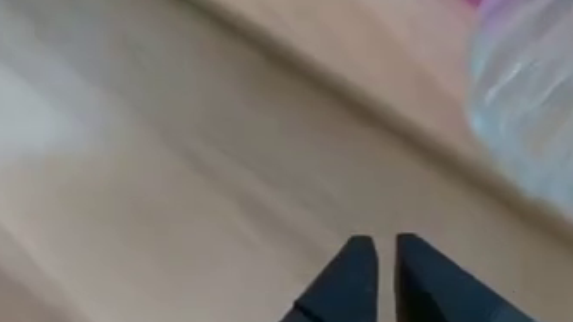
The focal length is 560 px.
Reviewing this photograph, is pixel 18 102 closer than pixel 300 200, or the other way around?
pixel 300 200

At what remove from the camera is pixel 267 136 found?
0.702 feet

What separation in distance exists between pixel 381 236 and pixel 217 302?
62 mm

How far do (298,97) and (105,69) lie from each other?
0.08 meters

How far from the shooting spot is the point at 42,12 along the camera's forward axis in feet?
0.83

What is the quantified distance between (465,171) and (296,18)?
79mm

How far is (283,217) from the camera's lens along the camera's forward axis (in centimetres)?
20.2

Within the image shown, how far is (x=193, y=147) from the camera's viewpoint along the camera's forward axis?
21.9cm

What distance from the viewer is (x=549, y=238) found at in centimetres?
18.2

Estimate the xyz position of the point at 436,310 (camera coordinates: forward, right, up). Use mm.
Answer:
(71, 19, -19)

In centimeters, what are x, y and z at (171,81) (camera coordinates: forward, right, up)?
(23.0, -4.6, 3.2)

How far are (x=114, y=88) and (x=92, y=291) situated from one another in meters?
0.08

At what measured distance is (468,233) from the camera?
0.19 meters

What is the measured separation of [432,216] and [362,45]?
6.5 centimetres

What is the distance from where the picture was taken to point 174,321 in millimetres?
198

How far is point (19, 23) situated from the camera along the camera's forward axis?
0.837ft

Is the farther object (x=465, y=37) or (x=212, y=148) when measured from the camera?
(x=212, y=148)

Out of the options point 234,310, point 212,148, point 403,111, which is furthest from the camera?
point 212,148

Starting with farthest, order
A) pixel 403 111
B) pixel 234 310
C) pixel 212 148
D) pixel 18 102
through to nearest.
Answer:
pixel 18 102 → pixel 212 148 → pixel 234 310 → pixel 403 111

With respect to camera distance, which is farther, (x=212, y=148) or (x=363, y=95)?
(x=212, y=148)

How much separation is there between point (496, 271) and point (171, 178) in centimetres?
12.3

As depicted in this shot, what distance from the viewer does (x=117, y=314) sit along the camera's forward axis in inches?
7.98

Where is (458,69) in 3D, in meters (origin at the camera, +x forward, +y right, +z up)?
(0.160, 0.051, 0.027)
